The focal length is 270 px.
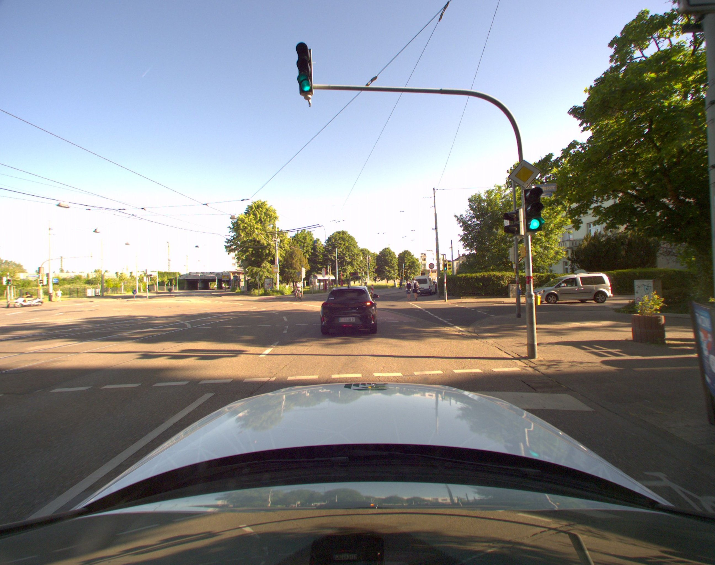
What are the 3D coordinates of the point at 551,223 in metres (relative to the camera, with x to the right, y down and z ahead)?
(16.93, -5.11, 23.93)

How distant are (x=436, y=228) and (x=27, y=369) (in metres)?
26.1

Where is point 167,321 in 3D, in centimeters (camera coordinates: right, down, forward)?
(-860, 176, 1177)

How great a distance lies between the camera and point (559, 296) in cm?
1658

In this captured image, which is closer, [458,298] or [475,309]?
[475,309]

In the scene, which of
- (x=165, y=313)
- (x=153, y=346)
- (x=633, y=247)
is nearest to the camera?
(x=153, y=346)

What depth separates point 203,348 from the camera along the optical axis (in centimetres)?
643

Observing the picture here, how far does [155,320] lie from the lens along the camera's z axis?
1255 cm

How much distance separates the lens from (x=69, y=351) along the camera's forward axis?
21.5 feet

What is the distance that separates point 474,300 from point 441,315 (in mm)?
9195

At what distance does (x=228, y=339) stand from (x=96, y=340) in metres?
4.13

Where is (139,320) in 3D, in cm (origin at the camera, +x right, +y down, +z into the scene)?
(-1058, 185, 1273)

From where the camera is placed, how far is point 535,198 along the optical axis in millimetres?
5043

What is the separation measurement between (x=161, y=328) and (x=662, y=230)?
18186mm

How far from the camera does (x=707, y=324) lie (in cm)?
238

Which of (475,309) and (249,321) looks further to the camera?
(475,309)

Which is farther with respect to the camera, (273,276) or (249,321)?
(273,276)

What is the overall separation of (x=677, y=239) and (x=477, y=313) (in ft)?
23.3

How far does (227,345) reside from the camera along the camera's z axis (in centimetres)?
666

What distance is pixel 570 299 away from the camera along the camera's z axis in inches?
737

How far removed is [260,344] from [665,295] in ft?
51.5

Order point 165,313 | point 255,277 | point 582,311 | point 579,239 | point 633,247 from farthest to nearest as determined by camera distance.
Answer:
point 255,277 → point 579,239 → point 633,247 → point 165,313 → point 582,311

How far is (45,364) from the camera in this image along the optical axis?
5323 millimetres
